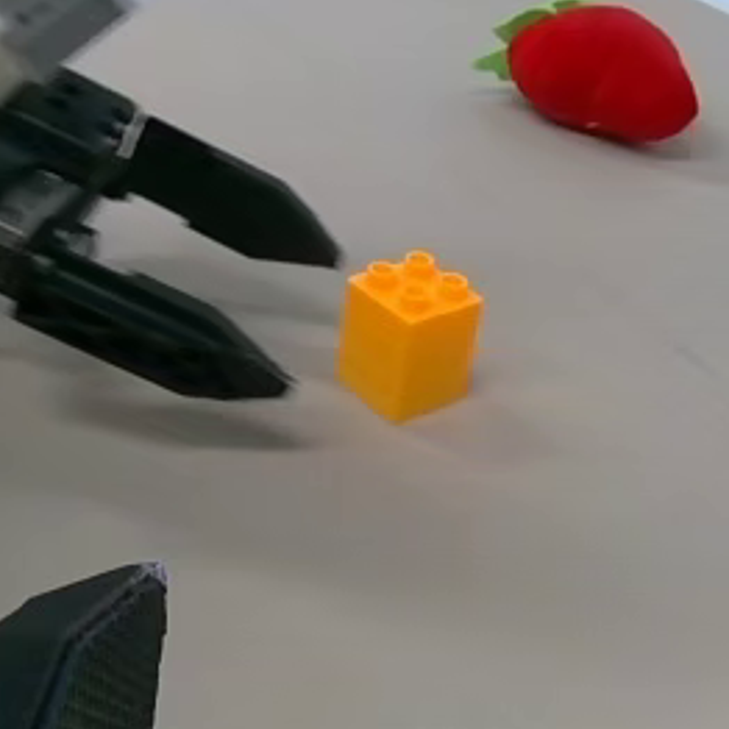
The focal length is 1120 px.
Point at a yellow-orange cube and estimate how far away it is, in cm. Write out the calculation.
Location: (413, 315)
Edges: (397, 422), (421, 251)
Size in the image = sqrt((421 - 397)^2 + (422 - 251)^2) = 173 px
Real size: about 5.6 cm
Distance from the camera = focal length * real size / size in the image = 1120 * 5.6 / 173 = 36.3 cm
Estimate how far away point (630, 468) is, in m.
0.354
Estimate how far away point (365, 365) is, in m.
0.354
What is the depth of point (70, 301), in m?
0.299
